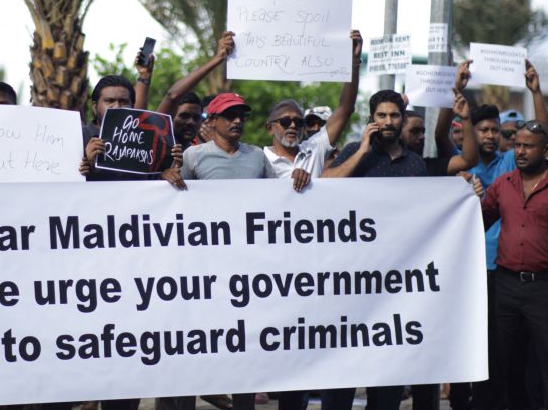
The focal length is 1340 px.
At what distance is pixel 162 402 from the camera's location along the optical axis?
832cm

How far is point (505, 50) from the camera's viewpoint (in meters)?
10.3

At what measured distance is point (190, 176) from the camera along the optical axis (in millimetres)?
8117

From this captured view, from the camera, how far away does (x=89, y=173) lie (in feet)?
26.1

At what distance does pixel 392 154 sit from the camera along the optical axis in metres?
8.58

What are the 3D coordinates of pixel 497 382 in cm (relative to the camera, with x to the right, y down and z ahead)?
(137, 109, 841)

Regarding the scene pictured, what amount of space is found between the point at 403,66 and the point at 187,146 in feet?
8.62

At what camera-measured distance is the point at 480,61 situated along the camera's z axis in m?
10.2

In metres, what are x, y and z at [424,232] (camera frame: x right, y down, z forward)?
(0.93, 0.17, 8.36)

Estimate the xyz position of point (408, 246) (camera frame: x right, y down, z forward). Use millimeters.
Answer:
(823, 254, 8327)

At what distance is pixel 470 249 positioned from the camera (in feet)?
27.7

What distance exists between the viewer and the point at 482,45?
33.3 feet

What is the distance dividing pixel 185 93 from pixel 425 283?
2.17 metres

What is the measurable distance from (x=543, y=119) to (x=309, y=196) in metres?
1.95

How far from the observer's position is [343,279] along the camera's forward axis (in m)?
8.20

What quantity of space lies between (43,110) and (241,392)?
2.03m

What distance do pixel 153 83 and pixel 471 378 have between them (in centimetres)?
2023

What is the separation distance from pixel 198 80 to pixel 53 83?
16.5 feet
